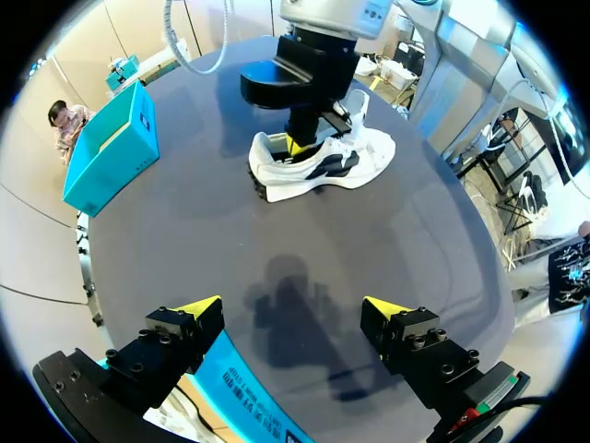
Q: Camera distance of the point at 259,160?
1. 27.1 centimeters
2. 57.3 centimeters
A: 1. 27.1 centimeters
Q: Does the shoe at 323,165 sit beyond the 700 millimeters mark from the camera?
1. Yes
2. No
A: 2. No
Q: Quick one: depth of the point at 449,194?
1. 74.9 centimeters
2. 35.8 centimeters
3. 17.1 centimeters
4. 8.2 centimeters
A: 2. 35.8 centimeters
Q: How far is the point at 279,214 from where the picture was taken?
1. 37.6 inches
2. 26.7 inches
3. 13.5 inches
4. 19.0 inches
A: 3. 13.5 inches
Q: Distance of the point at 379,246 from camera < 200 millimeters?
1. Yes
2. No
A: 2. No
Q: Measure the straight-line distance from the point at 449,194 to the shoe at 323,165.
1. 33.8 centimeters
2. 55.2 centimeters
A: 1. 33.8 centimeters
